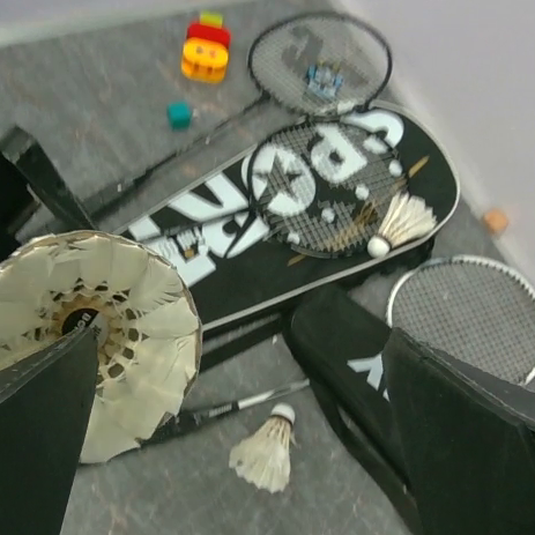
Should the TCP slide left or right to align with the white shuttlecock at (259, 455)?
right
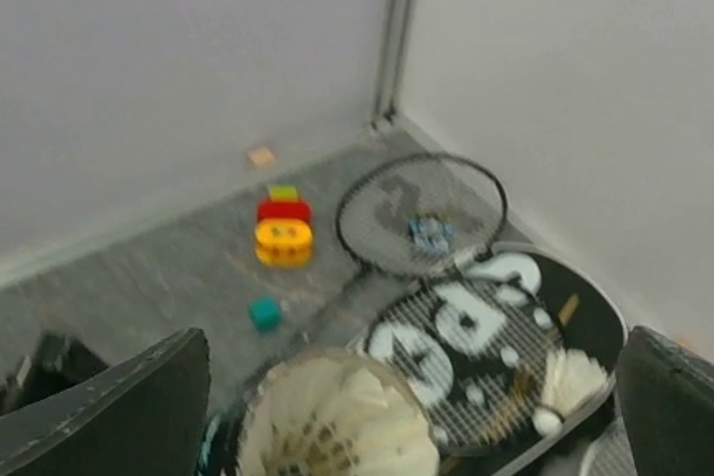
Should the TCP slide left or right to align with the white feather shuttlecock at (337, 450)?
left
